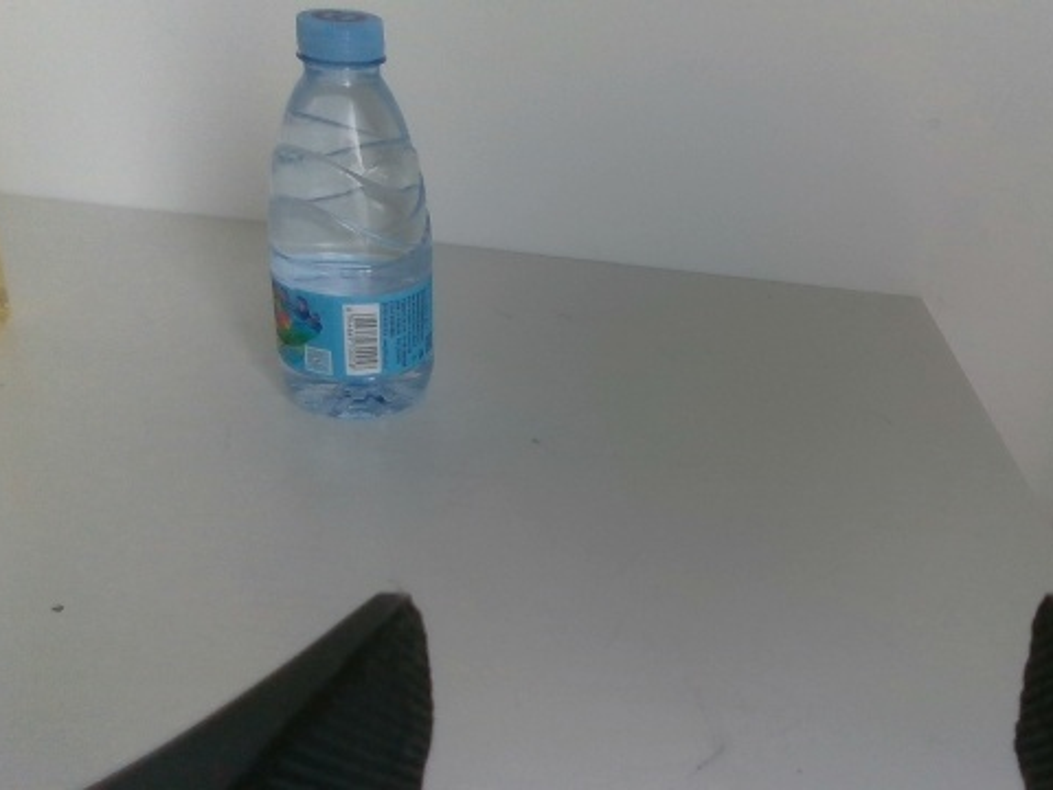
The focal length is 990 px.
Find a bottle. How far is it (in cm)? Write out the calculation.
Position in the image: (352, 222)
Opposite edges: (268, 212), (426, 212)
Size in the image = 426 - 268 = 158 px
Physical size ≈ 6.3 cm
Depth = focal length × physical size / size in the image = 990 × 6.3 / 158 = 39.5 cm
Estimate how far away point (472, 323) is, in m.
0.550
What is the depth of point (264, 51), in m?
0.576
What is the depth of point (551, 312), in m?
0.579
